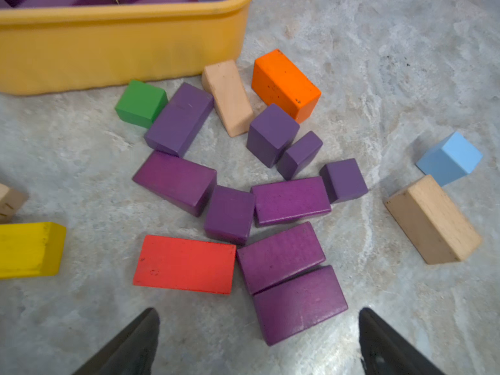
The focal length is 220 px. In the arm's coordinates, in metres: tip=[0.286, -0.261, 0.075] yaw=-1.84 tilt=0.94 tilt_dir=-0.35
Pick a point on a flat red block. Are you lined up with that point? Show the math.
Flat red block: pixel (185, 264)
Where the gripper would land if it went straight down: (249, 313)
Error right in the picture ≈ -0.044 m
Error up in the picture ≈ 0.026 m
Picture right, in the arm's axes = (cos(yaw), sin(yaw)) = (cos(-1.84), sin(-1.84)) = (-0.266, -0.964)
Picture up, in the arm's axes = (-sin(yaw), cos(yaw)) = (0.964, -0.266)
Move = error right · picture right + error up · picture up = -0.044 · (-0.266, -0.964) + 0.026 · (0.964, -0.266) = (0.037, 0.035) m
Target = tip + move = (0.286, -0.261) + (0.037, 0.035) = (0.323, -0.226) m
Length of the move = √(0.037² + 0.035²) = 0.051 m
Lined up (within 0.02 m)? 0.051 ≥ 0.02, so no
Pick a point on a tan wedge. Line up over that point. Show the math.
Tan wedge: pixel (228, 97)
Where the gripper would land if it went straight down: (249, 313)
Error right in the picture ≈ -0.024 m
Error up in the picture ≈ 0.167 m
Picture right, in the arm's axes = (cos(yaw), sin(yaw)) = (cos(-1.84), sin(-1.84)) = (-0.266, -0.964)
Picture up, in the arm's axes = (-sin(yaw), cos(yaw)) = (0.964, -0.266)
Move = error right · picture right + error up · picture up = -0.024 · (-0.266, -0.964) + 0.167 · (0.964, -0.266) = (0.167, -0.021) m
Target = tip + move = (0.286, -0.261) + (0.167, -0.021) = (0.453, -0.282) m
Length of the move = √(0.167² + (-0.021)²) = 0.168 m
Already lined up (within 0.02 m)? 0.168 ≥ 0.02, so no
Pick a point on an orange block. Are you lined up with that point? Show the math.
Orange block: pixel (284, 84)
Where the gripper would land if it went straight down: (249, 313)
Error right in the picture ≈ 0.026 m
Error up in the picture ≈ 0.173 m
Picture right, in the arm's axes = (cos(yaw), sin(yaw)) = (cos(-1.84), sin(-1.84)) = (-0.266, -0.964)
Picture up, in the arm's axes = (-sin(yaw), cos(yaw)) = (0.964, -0.266)
Move = error right · picture right + error up · picture up = 0.026 · (-0.266, -0.964) + 0.173 · (0.964, -0.266) = (0.160, -0.071) m
Target = tip + move = (0.286, -0.261) + (0.160, -0.071) = (0.446, -0.332) m
Length of the move = √(0.160² + (-0.071)²) = 0.175 m
Lined up (within 0.02 m)? 0.175 ≥ 0.02, so no
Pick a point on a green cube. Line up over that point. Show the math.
Green cube: pixel (140, 103)
Where the gripper would land if it went straight down: (249, 313)
Error right in the picture ≈ -0.098 m
Error up in the picture ≈ 0.149 m
Picture right, in the arm's axes = (cos(yaw), sin(yaw)) = (cos(-1.84), sin(-1.84)) = (-0.266, -0.964)
Picture up, in the arm's axes = (-sin(yaw), cos(yaw)) = (0.964, -0.266)
Move = error right · picture right + error up · picture up = -0.098 · (-0.266, -0.964) + 0.149 · (0.964, -0.266) = (0.170, 0.055) m
Target = tip + move = (0.286, -0.261) + (0.170, 0.055) = (0.456, -0.206) m
Length of the move = √(0.170² + 0.055²) = 0.179 m
Already lined up (within 0.02 m)? 0.179 ≥ 0.02, so no
